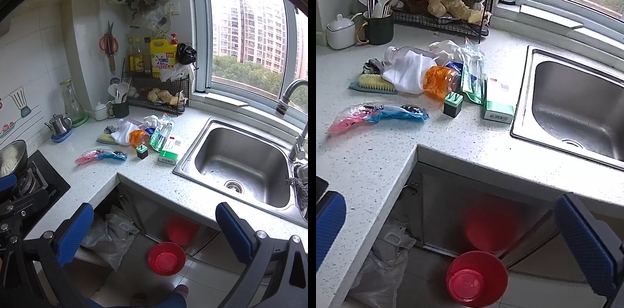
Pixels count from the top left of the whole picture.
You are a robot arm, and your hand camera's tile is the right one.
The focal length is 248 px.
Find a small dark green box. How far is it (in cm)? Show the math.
Location: (453, 105)
Endpoints: (448, 116), (456, 92)
Apparent span = sqrt((456 - 448)^2 + (116 - 92)^2) = 25 px
Real span: about 4.7 cm
Depth = focal length * real span / apparent span = 248 * 4.7 / 25 = 46.6 cm
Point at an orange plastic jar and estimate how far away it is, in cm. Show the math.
Location: (440, 82)
Endpoints: (432, 98), (445, 66)
Apparent span = sqrt((445 - 432)^2 + (98 - 66)^2) = 35 px
Real span: about 6.8 cm
Depth = focal length * real span / apparent span = 248 * 6.8 / 35 = 48.2 cm
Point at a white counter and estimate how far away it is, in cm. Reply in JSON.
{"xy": [364, 156], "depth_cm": 39.1}
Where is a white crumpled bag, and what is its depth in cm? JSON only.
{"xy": [408, 75], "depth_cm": 48.8}
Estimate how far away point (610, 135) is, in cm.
72.2
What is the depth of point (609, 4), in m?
0.695
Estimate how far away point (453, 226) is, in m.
0.665
